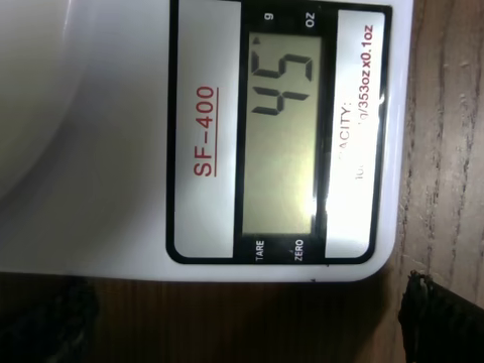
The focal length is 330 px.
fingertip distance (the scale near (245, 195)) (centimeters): 3.1
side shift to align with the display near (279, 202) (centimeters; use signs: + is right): 0.9
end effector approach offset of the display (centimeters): 0.6
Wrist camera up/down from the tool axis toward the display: up
